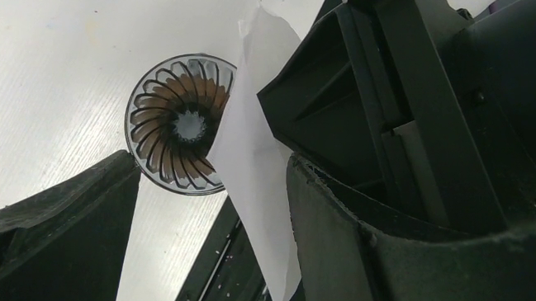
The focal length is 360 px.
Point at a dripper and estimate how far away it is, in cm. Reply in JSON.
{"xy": [181, 122], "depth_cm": 34.8}
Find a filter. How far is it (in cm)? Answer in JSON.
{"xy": [251, 155], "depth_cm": 16.8}
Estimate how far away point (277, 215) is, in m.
0.162
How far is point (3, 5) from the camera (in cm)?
40.8
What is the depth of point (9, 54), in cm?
40.6
